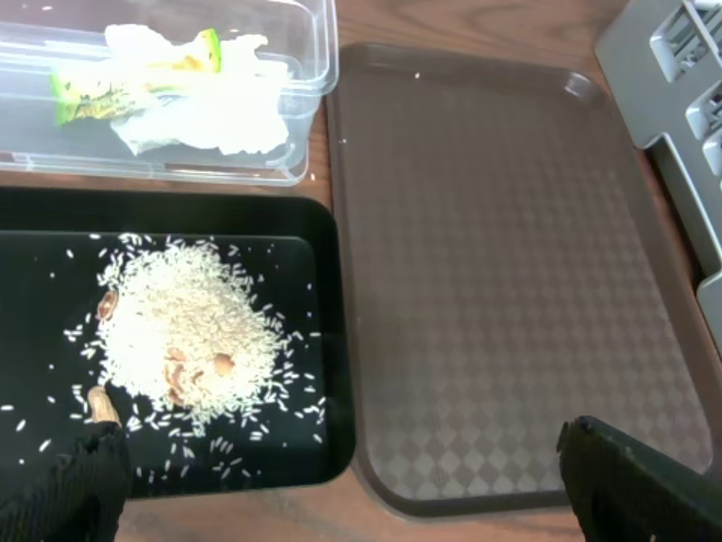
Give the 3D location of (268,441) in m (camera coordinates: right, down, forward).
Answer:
(-0.058, 0.107, 0.302)

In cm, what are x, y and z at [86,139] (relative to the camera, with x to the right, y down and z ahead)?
(-19.4, -9.3, 33.6)

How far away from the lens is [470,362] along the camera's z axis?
358 millimetres

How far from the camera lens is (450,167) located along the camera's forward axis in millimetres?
435

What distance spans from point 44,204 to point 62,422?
0.459 ft

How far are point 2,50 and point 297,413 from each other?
0.378 metres

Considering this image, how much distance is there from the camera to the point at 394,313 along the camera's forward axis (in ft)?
1.184

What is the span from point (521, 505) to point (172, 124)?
34.6cm

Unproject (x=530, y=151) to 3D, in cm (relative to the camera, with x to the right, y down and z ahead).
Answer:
(16.0, -11.3, 46.8)

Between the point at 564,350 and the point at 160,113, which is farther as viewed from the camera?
the point at 564,350

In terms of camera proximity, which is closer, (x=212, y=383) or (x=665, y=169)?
(x=212, y=383)

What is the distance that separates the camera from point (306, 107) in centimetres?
32.1

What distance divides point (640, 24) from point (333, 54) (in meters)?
0.375

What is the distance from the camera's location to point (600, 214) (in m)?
0.453

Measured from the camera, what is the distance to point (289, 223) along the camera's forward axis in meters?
0.357

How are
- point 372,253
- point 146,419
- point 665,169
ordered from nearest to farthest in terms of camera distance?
point 146,419, point 372,253, point 665,169

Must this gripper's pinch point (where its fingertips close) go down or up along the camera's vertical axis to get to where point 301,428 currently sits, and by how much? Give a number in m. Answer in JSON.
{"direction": "down", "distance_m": 0.067}

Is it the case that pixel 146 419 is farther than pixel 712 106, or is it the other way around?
pixel 712 106

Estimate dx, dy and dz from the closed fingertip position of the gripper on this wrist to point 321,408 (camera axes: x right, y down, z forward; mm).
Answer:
(-22, 56, 224)

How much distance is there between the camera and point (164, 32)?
39.6 cm

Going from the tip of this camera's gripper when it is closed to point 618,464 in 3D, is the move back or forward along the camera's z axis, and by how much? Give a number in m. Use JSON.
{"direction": "back", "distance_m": 0.017}

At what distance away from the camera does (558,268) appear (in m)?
0.414

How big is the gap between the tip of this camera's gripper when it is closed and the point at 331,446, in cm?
22.8

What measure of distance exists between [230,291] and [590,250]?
0.306 meters

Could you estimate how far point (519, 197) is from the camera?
1.441 feet

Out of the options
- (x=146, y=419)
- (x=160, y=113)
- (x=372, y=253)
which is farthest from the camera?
(x=372, y=253)

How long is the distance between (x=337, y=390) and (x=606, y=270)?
263 mm
